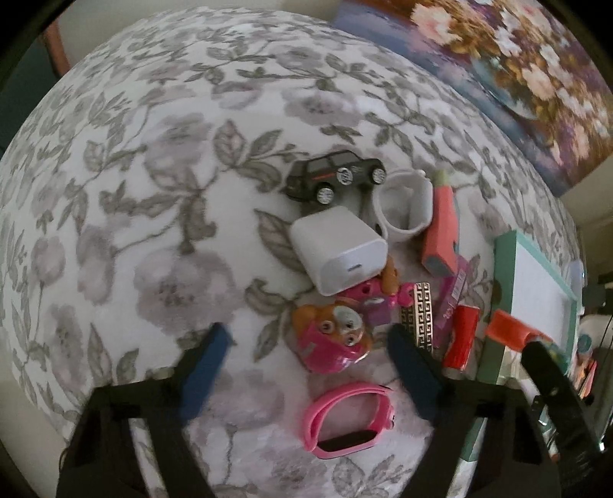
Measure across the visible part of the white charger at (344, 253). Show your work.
Actual span ≈ 4.7 cm
Opposite edges: (324, 210), (358, 283)
Span in the image = √((358 − 324)² + (283 − 210)²) = 81 px
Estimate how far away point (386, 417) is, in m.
0.125
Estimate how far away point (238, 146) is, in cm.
16.1
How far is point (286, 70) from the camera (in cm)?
19.1
